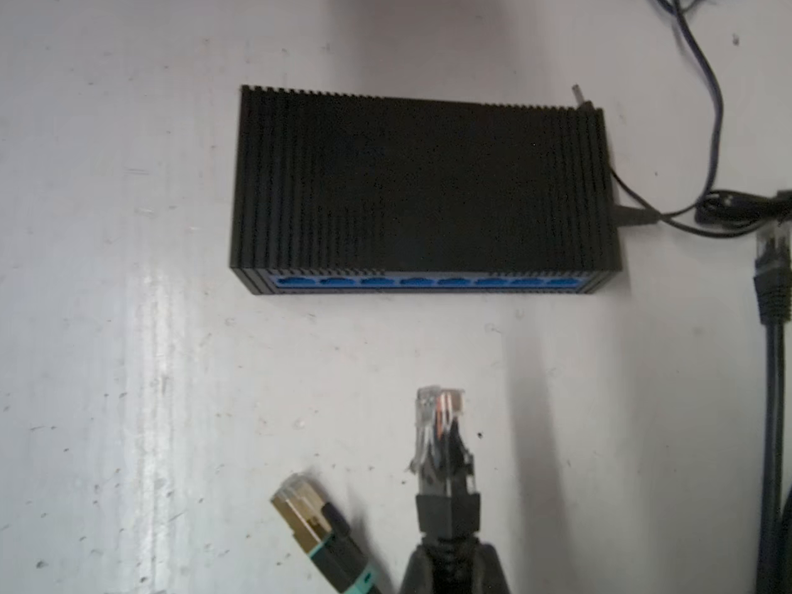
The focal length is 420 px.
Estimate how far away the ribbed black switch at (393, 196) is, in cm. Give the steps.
True size ≈ 13.9 cm
Edges: (234, 189), (617, 208)
Apparent size = √((617 − 234)² + (208 − 189)²) = 383 px
Distance from the camera = focal length × true size / apparent size = 420 × 13.9 / 383 = 15.2 cm
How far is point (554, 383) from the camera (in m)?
0.17
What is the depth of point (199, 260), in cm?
16.5
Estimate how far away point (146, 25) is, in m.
0.18
